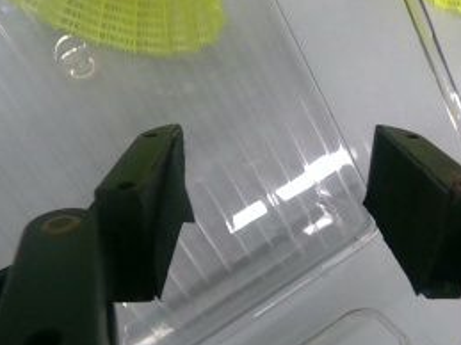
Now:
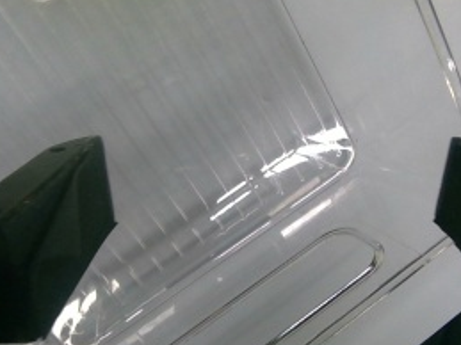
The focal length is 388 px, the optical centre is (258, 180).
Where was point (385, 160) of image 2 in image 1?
hidden
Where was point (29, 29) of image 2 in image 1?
[67, 104]
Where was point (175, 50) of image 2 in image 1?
[206, 122]
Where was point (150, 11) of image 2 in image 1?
[183, 85]
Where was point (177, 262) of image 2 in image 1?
[198, 326]
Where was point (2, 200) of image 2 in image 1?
on the gripper
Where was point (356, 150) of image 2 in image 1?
hidden
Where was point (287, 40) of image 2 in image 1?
[316, 110]
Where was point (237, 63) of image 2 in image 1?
[266, 133]
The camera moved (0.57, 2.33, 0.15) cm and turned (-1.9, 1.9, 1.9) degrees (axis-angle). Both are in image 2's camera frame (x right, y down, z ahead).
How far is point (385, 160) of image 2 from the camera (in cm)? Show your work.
In image 1: hidden, so can't triangulate
Estimated depth ≈ 18.9 cm
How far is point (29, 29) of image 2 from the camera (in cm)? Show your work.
In image 1: (67, 104)
Lens distortion: small
With the camera's turn undone = (67, 104) rotated by (1.9, -1.9, -1.9) degrees = (47, 96)
Parallax in y = 96 - 29 = 67 px
Pixels from centre = 96 - 180 = -84 px
Depth = (focal length · move down - pixels from centre · move ahead) / parallax = (388 · 2.33 - (-84) · 0.15) / 67 = (904.04 - (-12.6)) / 67 = 916.64 / 67 = 13.7 cm
